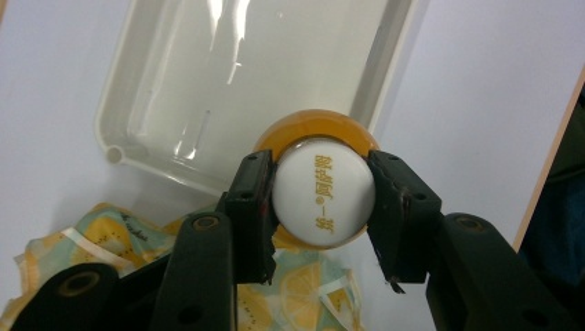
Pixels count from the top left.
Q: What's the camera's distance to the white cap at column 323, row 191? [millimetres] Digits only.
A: 93
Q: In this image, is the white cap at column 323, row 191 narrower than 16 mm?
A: no
